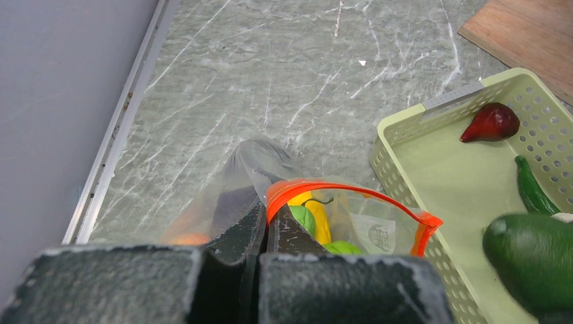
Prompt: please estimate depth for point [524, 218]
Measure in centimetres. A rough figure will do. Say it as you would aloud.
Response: Fifteen centimetres.

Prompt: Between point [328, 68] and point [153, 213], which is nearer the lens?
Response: Point [153, 213].

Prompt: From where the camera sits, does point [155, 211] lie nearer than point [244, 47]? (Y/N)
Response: Y.

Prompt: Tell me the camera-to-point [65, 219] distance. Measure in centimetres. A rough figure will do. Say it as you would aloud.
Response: Thirty-nine centimetres.

